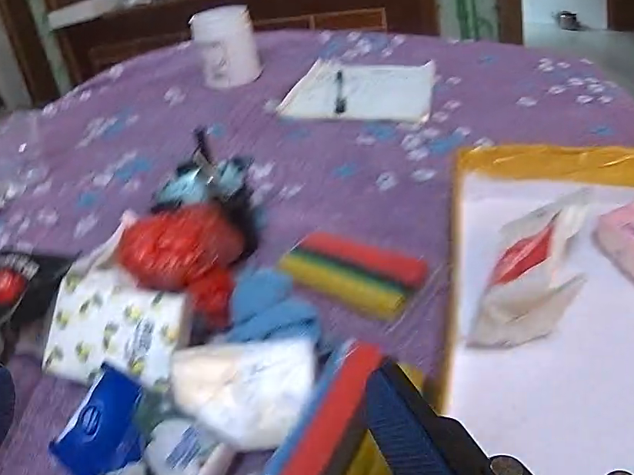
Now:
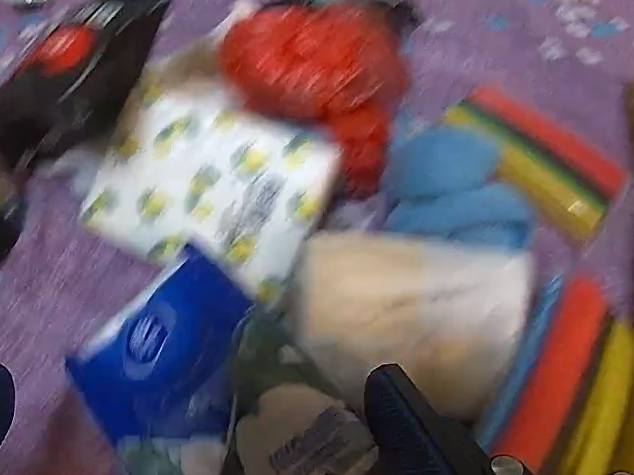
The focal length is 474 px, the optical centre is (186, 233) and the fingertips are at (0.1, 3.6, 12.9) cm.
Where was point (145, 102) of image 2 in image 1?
[69, 291]
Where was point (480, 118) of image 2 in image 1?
[306, 256]
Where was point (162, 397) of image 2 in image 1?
[105, 449]
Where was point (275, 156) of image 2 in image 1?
[147, 309]
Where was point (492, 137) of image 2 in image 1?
[313, 268]
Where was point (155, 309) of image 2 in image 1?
[93, 403]
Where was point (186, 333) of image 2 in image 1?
[112, 409]
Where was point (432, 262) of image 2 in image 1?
[247, 355]
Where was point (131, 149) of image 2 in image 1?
[65, 320]
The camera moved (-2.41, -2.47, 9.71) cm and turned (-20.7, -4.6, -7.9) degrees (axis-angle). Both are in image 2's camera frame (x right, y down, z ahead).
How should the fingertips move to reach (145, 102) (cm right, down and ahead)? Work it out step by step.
Same point in image 1: (69, 291)
Lens distortion: too large to triangulate
Depth: about 14.9 cm
Right of the camera: about -1.3 cm
Down from the camera: about -4.3 cm
From the fingertips = (right, down, depth) - fingertips = (-1.3, -4.3, 14.9) - (0.1, 3.6, 12.9) = (-1.4, -7.9, 2.0) cm
Between the fingers? no
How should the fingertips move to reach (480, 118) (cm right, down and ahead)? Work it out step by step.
Same point in image 1: (306, 256)
Lens distortion: too large to triangulate
Depth: about 16.7 cm
Right of the camera: about 12.3 cm
Down from the camera: about -4.8 cm
From the fingertips = (right, down, depth) - fingertips = (12.3, -4.8, 16.7) - (0.1, 3.6, 12.9) = (12.2, -8.4, 3.8) cm
Between the fingers? no
